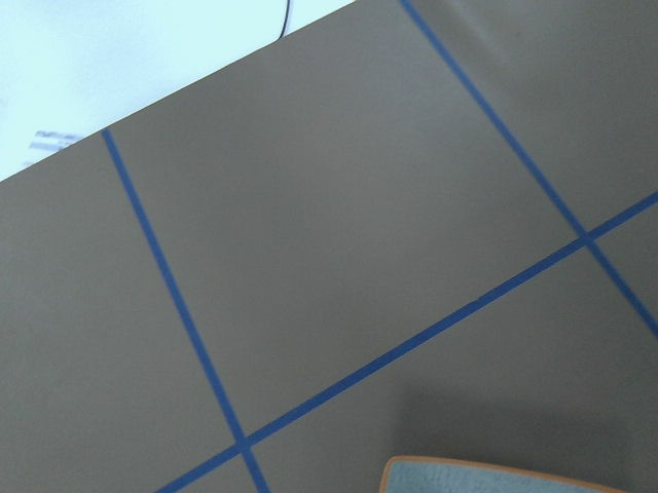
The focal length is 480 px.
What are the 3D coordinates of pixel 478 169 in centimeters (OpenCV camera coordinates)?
(16.7, -8.8, 53.4)

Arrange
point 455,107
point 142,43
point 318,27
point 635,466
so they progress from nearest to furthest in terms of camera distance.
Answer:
1. point 635,466
2. point 455,107
3. point 318,27
4. point 142,43

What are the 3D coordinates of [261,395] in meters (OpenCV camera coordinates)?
(-0.067, 0.147, 0.477)

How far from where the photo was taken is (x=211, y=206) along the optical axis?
0.542 metres

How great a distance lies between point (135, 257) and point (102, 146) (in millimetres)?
153

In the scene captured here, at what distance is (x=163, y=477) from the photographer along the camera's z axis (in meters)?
0.460

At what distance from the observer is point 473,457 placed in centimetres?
44.7

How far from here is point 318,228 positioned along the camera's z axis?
52.7 cm

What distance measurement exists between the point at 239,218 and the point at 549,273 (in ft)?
1.107

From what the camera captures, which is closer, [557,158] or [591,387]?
[591,387]

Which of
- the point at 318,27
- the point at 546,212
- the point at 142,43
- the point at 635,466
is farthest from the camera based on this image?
the point at 142,43

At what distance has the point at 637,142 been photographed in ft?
1.742

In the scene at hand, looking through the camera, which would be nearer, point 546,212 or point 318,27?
point 546,212

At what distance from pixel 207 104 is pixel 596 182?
1.502 ft

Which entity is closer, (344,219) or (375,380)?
(375,380)

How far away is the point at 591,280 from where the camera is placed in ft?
1.605

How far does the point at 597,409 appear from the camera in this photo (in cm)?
45.2

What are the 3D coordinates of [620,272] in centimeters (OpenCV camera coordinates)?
(30.0, 2.5, 49.0)

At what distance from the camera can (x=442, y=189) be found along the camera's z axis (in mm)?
530

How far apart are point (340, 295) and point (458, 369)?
0.453 ft

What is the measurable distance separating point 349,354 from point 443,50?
38.3 cm

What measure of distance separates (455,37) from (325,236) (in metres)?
0.301

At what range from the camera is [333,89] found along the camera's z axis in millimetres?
577
